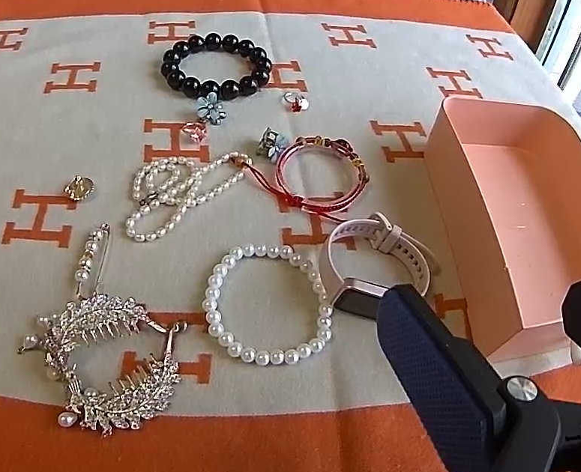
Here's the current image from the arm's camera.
- the spot at pixel (x=291, y=98) depth (from camera) (metres): 0.35
- measured distance the spot at pixel (x=545, y=67) to the spot at pixel (x=291, y=98) (metres): 0.88
- depth reading for the spot at pixel (x=351, y=446) (metres): 0.22
- the spot at pixel (x=545, y=67) or the spot at pixel (x=410, y=263) in front: spot at pixel (x=410, y=263)
- the spot at pixel (x=48, y=448) distance from viewpoint (metres): 0.19
- farther from lens, the spot at pixel (x=433, y=245) or the spot at pixel (x=225, y=468): spot at pixel (x=433, y=245)
